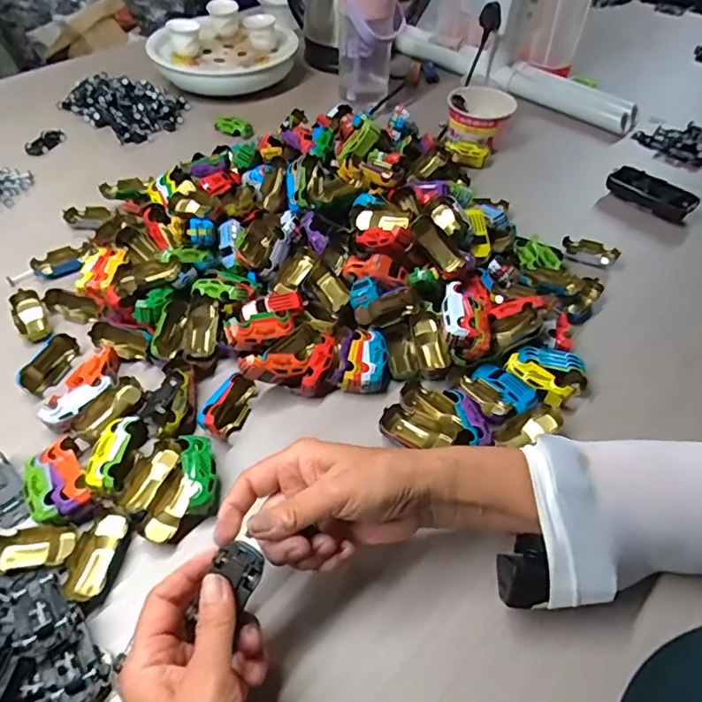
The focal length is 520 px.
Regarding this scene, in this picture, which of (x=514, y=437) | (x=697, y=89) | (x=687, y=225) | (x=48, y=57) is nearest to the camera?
(x=514, y=437)

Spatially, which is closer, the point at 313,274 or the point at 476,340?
the point at 476,340

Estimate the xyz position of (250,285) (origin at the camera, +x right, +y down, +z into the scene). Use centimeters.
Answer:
(-10.9, -7.1, 56.6)

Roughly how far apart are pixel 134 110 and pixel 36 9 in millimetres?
1551

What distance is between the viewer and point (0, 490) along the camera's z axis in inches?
16.20

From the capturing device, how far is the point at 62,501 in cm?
38.8

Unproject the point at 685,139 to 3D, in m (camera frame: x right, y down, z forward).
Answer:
(0.454, -0.288, 0.710)

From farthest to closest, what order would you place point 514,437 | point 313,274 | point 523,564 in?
point 313,274
point 514,437
point 523,564

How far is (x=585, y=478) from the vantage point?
0.348m

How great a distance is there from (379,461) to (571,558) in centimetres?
14.1

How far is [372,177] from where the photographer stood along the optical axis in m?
0.608

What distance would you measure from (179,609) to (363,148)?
0.541 meters

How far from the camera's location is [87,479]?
40.2 centimetres

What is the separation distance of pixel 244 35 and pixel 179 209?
50.0 cm

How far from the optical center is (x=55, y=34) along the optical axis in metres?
1.705

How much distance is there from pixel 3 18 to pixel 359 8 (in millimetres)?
1828

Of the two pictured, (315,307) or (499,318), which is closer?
(499,318)

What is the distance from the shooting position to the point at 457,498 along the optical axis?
1.120 ft

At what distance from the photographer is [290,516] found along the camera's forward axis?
12.58 inches

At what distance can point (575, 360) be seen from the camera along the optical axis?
0.485 meters

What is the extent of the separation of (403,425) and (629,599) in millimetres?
208

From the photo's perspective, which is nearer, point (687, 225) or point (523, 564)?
point (523, 564)

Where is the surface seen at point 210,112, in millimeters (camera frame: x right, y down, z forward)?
(-224, -381, 835)
